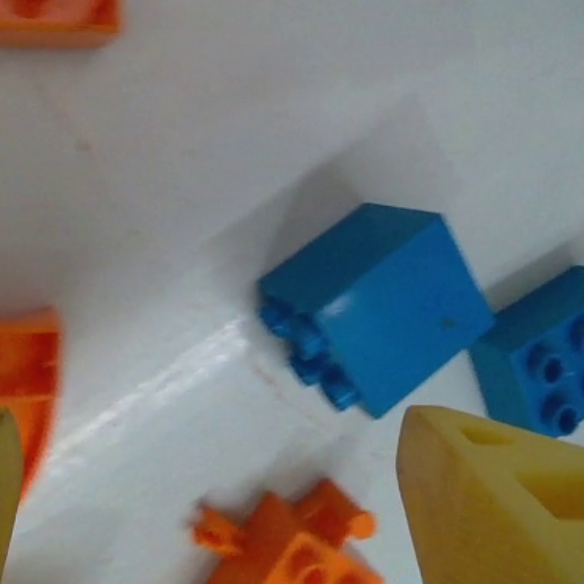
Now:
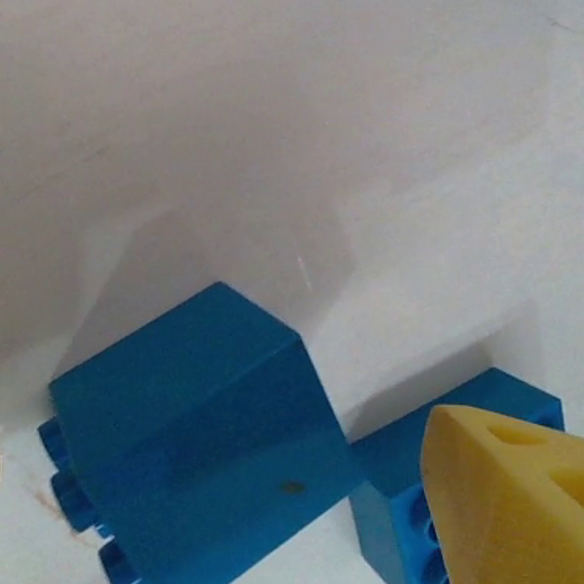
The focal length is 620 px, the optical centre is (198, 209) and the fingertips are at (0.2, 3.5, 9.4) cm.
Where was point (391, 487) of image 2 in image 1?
[507, 345]
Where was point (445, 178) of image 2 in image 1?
[519, 119]
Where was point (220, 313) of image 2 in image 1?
[374, 217]
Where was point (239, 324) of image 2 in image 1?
[392, 220]
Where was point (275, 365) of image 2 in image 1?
[427, 237]
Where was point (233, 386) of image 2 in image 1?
[401, 252]
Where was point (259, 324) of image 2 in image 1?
[407, 216]
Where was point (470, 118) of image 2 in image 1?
[532, 72]
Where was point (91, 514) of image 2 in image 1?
[321, 337]
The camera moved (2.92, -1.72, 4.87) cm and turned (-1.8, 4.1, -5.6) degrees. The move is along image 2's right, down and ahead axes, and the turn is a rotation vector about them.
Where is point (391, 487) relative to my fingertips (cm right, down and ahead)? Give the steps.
Same point in image 1: (507, 345)
Lens distortion: small
With the camera's turn undone = (507, 345) rotated by (1.8, -4.1, 5.6) degrees = (439, 347)
Disparity in y = 347 − 487 = -140 px
Pixels from centre = 347 − 209 = 138 px
Depth = (focal length × move down − pixels from centre × move ahead) ÷ disparity = (620 × (-1.72) − 138 × 4.87) ÷ (-140) = (-1066.4 − 672.06) ÷ (-140) = -1738.46 ÷ (-140) = 12.4 cm
Right of the camera = (x − centre x) × depth ÷ focal length = (391 − 198) × 12.4 ÷ 620 = 3.9 cm
Down from the camera = (y − centre y) × depth ÷ focal length = (487 − 209) × 12.4 ÷ 620 = 5.6 cm
From the fingertips = (right, down, depth) − fingertips = (3.9, 5.6, 12.4) − (0.2, 3.5, 9.4) = (3.7, 2.1, 3.0) cm
Would the fingertips close on that exact spot? no
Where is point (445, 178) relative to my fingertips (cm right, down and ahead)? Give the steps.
Same point in image 1: (519, 119)
Lens distortion: small
With the camera's turn undone = (519, 119) rotated by (1.8, -4.1, 5.6) degrees = (474, 131)
Disparity in y = 131 − 178 = -47 px
Pixels from centre = 131 − 209 = -78 px
Depth = (focal length × move down − pixels from centre × move ahead) ÷ disparity = (620 × (-1.72) − (-78) × 4.87) ÷ (-47) = (-1066.4 − (-379.86)) ÷ (-47) = -686.54 ÷ (-47) = 14.6 cm
Right of the camera = (x − centre x) × depth ÷ focal length = (445 − 198) × 14.6 ÷ 620 = 5.8 cm
Down from the camera = (y − centre y) × depth ÷ focal length = (178 − 209) × 14.6 ÷ 620 = -0.7 cm
From the fingertips = (right, down, depth) − fingertips = (5.8, -0.7, 14.6) − (0.2, 3.5, 9.4) = (5.6, -4.2, 5.2) cm
Would the fingertips close on that exact spot? no
